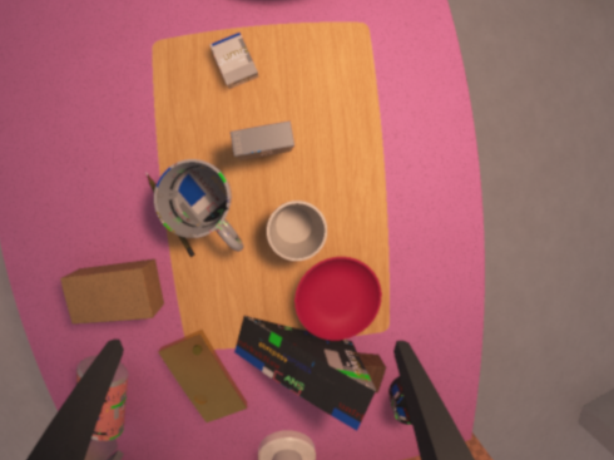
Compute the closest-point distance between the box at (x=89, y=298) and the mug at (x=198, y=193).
Approximately 6 centimeters

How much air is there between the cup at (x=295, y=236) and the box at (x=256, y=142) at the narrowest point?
Approximately 6 centimeters

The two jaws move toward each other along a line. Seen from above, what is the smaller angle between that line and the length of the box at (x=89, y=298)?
Approximately 6 degrees

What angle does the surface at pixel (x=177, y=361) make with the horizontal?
Approximately 0 degrees

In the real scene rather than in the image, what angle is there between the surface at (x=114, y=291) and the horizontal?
Approximately 0 degrees

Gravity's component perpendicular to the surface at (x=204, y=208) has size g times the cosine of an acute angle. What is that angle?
Approximately 0 degrees

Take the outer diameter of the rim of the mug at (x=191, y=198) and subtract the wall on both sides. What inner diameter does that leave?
Approximately 8 centimeters

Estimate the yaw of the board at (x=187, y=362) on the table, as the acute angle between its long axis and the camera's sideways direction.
Approximately 65 degrees

